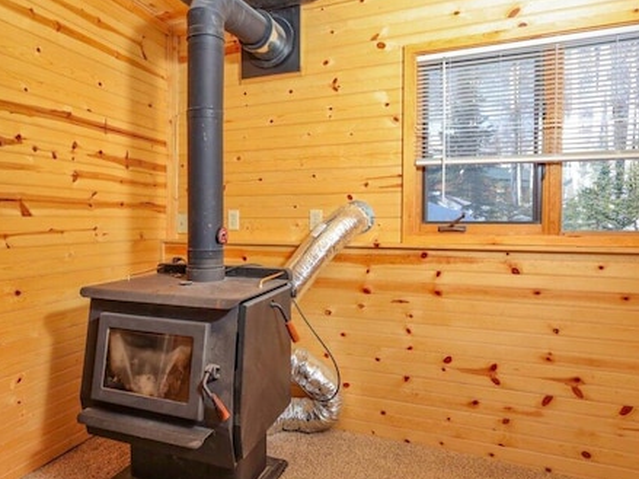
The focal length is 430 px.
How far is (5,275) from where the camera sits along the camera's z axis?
1.65m

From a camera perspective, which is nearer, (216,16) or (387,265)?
(216,16)

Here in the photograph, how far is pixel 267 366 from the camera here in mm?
1603

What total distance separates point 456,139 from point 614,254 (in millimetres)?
823

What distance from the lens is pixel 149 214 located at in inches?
99.6

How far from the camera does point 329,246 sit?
6.75 ft

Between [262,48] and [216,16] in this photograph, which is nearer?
[216,16]

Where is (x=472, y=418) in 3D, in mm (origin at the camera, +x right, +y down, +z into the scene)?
(714, 851, 2161)

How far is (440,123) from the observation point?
2.19m

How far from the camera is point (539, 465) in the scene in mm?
2085

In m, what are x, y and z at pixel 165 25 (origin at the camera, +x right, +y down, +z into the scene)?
(-0.97, -1.33, 2.55)

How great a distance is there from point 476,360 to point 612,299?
24.1 inches

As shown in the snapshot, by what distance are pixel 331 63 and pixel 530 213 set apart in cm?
125

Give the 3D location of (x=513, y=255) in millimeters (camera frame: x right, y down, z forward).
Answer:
(867, 70, 2063)

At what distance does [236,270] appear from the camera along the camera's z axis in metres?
1.87

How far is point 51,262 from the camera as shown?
6.13 feet

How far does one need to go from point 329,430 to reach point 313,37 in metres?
2.11

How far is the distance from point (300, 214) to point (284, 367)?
88 cm

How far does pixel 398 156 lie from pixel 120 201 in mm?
1523

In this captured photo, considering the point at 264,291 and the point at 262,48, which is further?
the point at 262,48

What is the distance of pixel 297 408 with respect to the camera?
2.26 metres
